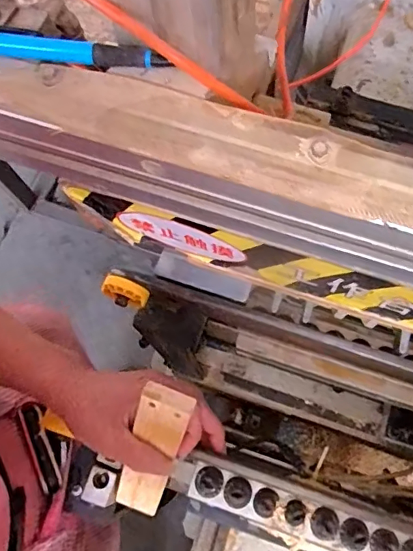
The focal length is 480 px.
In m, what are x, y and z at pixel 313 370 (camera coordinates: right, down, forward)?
(0.133, 0.116, 0.600)

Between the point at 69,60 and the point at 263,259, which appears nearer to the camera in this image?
the point at 69,60

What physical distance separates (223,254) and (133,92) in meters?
0.149

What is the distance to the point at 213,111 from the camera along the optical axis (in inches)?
10.24

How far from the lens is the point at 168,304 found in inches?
21.18

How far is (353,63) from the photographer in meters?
0.691

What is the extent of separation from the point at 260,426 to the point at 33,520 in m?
0.661

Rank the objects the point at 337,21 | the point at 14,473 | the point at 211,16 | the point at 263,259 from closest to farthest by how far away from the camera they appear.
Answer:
the point at 211,16, the point at 263,259, the point at 14,473, the point at 337,21

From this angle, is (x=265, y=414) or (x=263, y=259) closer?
(x=263, y=259)

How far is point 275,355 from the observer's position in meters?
0.603

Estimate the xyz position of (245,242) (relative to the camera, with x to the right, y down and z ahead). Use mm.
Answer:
(28, -24, 337)

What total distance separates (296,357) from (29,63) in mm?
444

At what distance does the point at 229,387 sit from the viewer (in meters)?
0.917

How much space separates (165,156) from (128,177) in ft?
0.168

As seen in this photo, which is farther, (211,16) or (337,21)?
(337,21)

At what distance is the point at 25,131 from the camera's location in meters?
0.293

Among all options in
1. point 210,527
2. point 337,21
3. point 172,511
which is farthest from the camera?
point 172,511

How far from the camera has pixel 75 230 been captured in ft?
4.612

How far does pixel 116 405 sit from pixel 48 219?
1126 mm

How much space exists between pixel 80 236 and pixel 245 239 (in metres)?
1.139

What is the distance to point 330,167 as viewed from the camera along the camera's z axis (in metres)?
0.245

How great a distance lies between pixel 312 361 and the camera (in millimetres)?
593

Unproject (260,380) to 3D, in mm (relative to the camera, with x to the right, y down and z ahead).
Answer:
(100, 184, 877)
